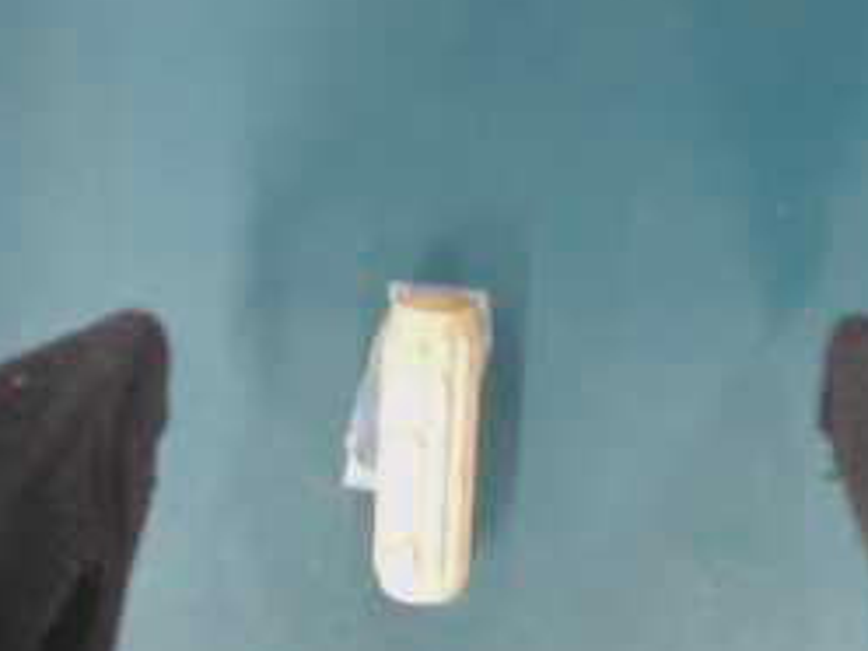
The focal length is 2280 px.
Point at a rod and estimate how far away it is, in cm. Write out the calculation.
Pixel: (428, 442)
Endpoints: (403, 602), (425, 284)
Size in pixels = √((425 − 403)² + (602 − 284)²) = 319 px
True size ≈ 2.2 cm
Distance = focal length × true size ÷ size in pixels = 2280 × 2.2 ÷ 319 = 15.7 cm
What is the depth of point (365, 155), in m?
0.15
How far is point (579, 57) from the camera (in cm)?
15.3
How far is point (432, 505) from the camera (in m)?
0.15
